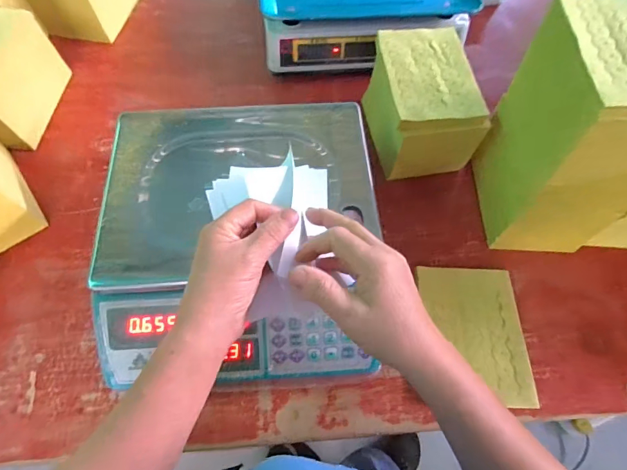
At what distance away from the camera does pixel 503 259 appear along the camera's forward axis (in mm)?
499

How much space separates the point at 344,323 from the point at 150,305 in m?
0.219

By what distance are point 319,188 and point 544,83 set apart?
0.842 ft

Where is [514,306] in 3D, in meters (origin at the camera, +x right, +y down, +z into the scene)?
(0.242, 0.086, 0.466)

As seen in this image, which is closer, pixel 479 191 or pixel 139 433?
pixel 139 433

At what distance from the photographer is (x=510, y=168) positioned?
0.467m

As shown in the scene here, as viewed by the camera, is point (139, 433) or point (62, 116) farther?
point (62, 116)

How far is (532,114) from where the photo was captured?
16.72 inches

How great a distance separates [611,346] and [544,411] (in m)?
0.116

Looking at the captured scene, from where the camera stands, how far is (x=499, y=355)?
445mm

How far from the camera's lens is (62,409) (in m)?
0.413

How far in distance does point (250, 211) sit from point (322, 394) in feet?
0.757

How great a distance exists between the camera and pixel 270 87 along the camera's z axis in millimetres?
632

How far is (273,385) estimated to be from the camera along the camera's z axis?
42.6 centimetres

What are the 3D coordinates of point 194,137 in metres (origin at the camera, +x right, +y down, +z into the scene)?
(-0.140, -0.115, 0.449)

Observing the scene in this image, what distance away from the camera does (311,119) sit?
0.466 meters

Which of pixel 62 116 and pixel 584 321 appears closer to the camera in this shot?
pixel 584 321

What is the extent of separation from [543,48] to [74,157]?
616 mm

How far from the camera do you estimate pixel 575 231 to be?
467mm

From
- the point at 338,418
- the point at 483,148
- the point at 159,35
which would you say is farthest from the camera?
the point at 159,35

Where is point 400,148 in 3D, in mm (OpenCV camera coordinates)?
(110, -110, 490)

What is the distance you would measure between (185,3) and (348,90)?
382 mm

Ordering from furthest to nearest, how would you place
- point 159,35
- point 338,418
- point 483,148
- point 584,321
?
point 159,35 → point 483,148 → point 584,321 → point 338,418
